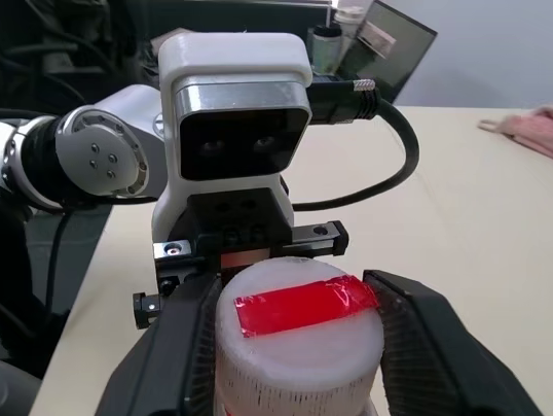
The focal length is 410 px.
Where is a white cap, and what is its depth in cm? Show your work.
Location: (295, 385)
Endpoints: (218, 350), (381, 350)
Apparent span = 381 - 218 = 163 px
Actual span ≈ 3.4 cm
Depth = focal length * actual span / apparent span = 410 * 3.4 / 163 = 8.6 cm
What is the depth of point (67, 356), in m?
0.322
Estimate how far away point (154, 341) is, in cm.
7.0
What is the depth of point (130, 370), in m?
0.065
